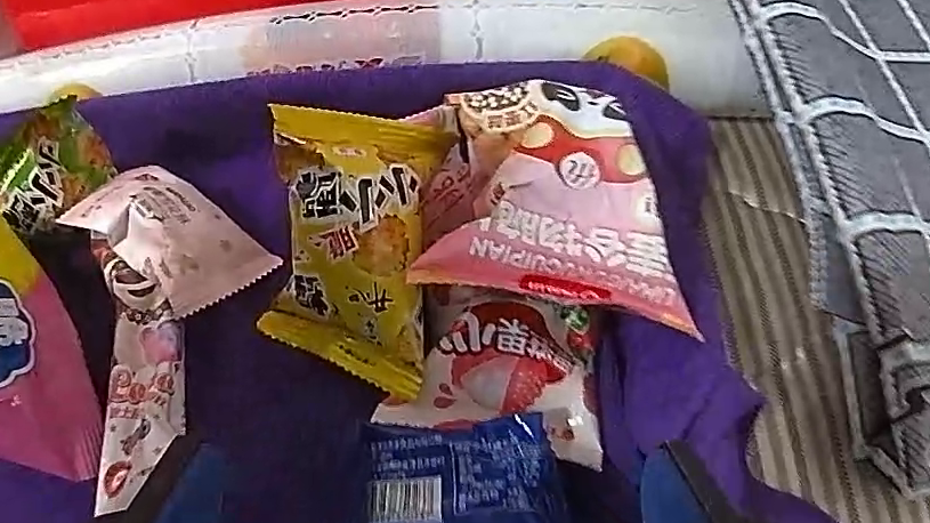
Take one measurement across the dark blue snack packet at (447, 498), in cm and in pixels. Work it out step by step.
Real span ≈ 5.4 cm
Opposite edges: (367, 500), (563, 496)
Apparent span = sqrt((563 - 367)^2 + (500 - 496)^2) = 196 px
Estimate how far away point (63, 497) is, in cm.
20.2
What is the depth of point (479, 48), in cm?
27.4
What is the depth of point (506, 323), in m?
0.20
